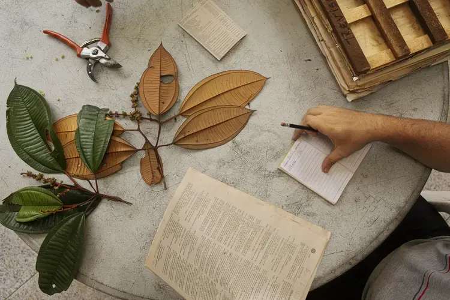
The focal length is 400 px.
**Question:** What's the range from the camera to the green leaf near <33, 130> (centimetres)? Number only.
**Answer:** 89.8

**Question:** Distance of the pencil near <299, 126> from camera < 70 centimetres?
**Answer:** No

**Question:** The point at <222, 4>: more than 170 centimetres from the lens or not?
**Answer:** No

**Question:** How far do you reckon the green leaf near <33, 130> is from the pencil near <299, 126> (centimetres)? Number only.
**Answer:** 59.6

